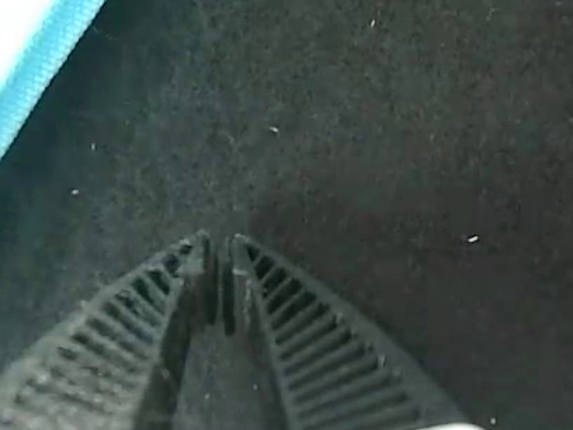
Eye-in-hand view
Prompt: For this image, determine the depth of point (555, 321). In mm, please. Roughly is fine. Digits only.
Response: 144

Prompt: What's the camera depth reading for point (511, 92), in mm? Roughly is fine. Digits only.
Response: 142

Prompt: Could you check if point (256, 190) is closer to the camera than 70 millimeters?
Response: no

